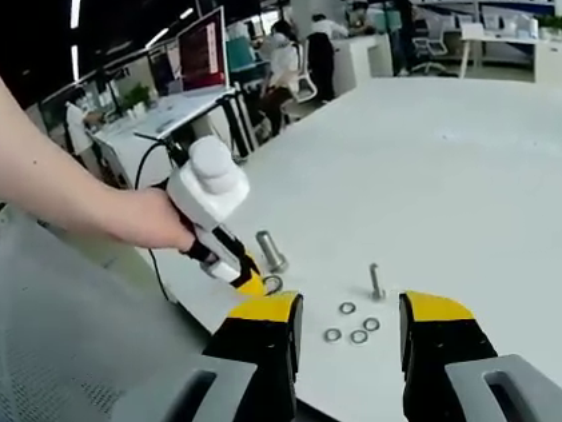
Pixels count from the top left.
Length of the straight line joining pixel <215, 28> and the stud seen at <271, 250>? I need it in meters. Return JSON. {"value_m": 0.664}
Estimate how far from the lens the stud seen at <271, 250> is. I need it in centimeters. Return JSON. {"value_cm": 39.1}
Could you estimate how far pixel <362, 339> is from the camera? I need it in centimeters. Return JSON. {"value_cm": 27.5}
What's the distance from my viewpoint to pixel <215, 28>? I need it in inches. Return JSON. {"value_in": 26.7}
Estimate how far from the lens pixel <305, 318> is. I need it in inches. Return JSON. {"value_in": 12.8}
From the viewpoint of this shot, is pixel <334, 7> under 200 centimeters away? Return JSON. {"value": false}
